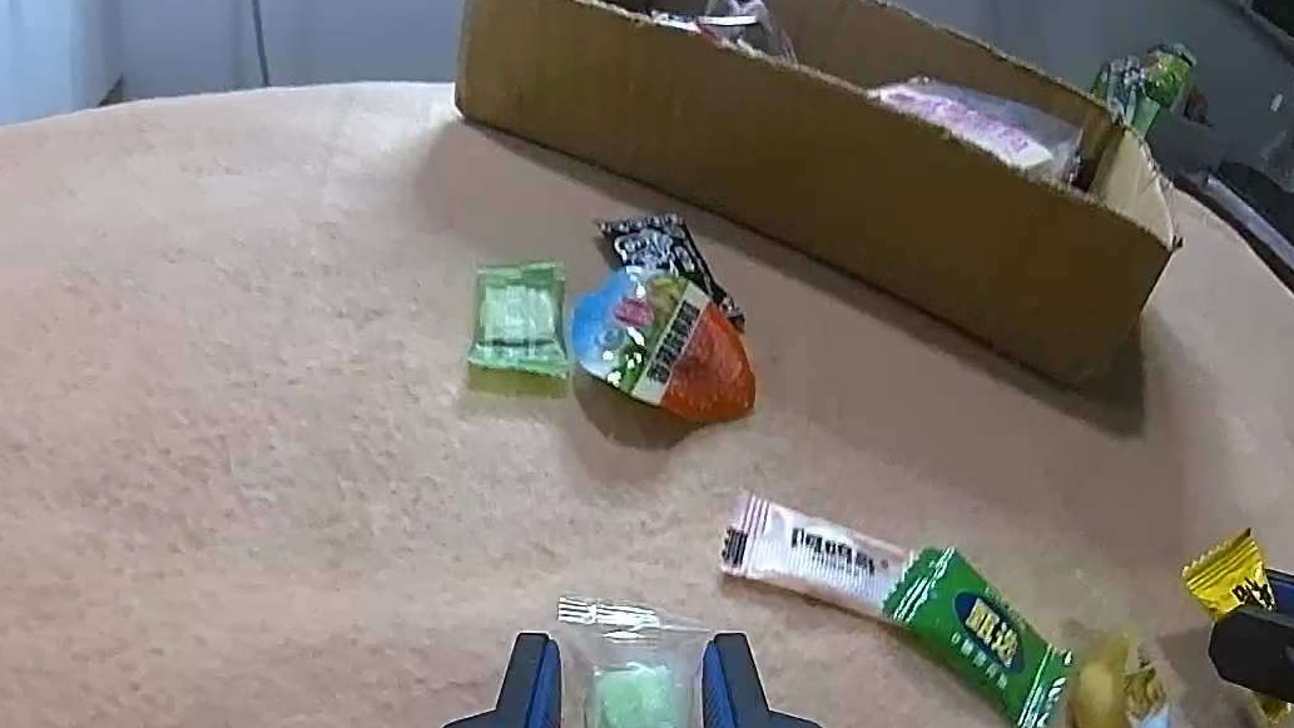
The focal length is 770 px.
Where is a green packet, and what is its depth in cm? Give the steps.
Location: (516, 325)
Opposite edges: (474, 318), (563, 327)
Span in the image = sqrt((563 - 474)**2 + (327 - 318)**2) = 89 px
Physical span ~ 2.3 cm
Distance = focal length * physical span / span in the image = 770 * 2.3 / 89 = 19.9 cm
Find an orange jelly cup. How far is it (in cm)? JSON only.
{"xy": [667, 353], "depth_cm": 17.8}
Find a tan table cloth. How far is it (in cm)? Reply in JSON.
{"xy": [147, 441], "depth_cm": 15.0}
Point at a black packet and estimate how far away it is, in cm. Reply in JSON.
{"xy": [654, 243], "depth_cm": 21.8}
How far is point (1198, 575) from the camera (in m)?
0.149
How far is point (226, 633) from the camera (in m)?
0.126
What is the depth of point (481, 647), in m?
0.136
